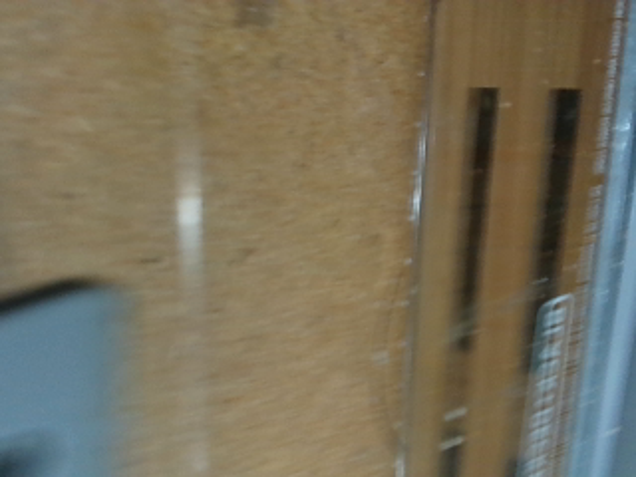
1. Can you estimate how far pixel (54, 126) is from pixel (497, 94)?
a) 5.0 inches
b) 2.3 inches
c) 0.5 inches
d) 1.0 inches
a
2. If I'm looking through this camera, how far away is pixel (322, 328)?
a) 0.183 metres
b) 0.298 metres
a
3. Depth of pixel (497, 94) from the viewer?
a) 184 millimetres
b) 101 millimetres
a
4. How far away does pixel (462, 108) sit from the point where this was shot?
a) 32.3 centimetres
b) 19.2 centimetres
b
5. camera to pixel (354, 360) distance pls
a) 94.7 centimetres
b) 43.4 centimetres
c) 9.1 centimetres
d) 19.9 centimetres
d
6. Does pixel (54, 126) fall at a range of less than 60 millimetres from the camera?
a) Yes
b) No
b
